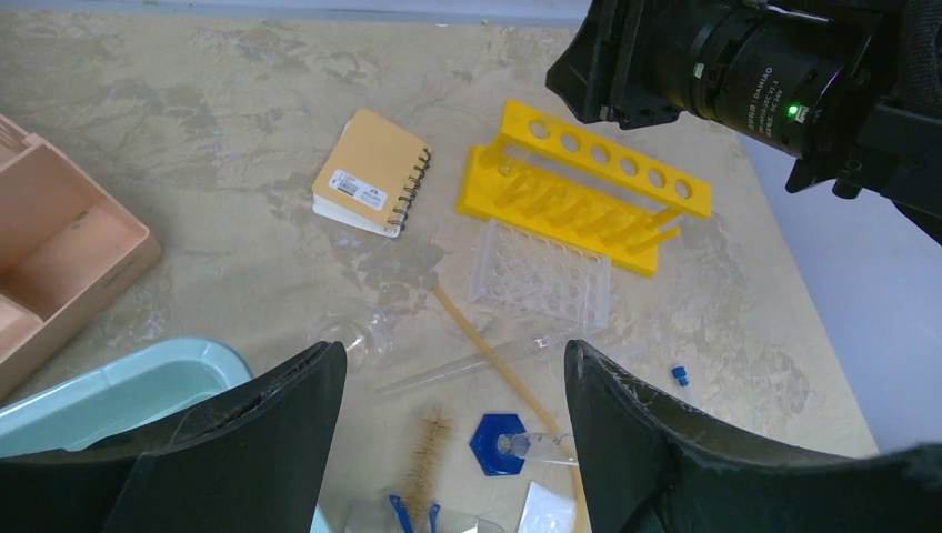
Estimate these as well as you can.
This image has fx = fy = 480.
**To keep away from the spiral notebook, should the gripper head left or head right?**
right

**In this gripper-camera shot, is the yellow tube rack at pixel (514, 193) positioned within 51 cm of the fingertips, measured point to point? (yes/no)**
yes

